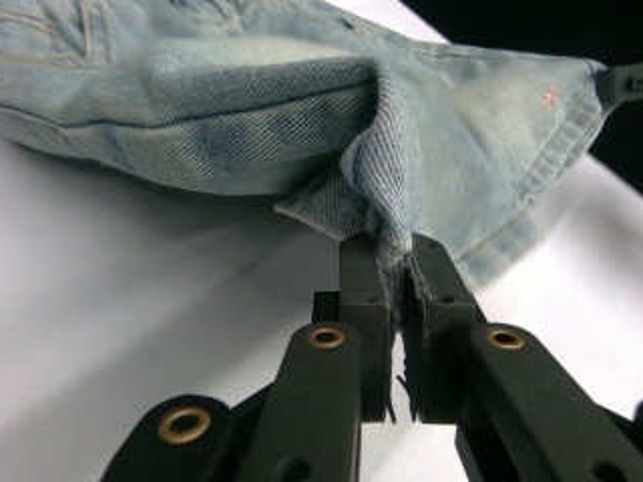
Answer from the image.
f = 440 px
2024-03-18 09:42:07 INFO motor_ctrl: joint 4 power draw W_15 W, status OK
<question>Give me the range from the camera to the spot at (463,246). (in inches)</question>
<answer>Approx. 9 inches</answer>
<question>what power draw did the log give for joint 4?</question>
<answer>The log gives a power draw of W_15 W for joint 4.</answer>
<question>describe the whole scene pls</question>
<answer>A light blue denim garment, probably shorts, is stretched across a white surface with its near edge pinched in a black gripper. Another dark gripper-like part touches the garment at the right edge, and the top right corner behind the surface is black.</answer>
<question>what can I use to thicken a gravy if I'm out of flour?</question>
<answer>a cornstarch and cold water slurry</answer>
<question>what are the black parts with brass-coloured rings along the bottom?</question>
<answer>Those are the arms and fingers of the robot's gripper.</answer>
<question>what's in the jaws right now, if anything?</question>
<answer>edge of a blue denim garment</answer>
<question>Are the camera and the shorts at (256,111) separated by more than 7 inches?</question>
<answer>No</answer>
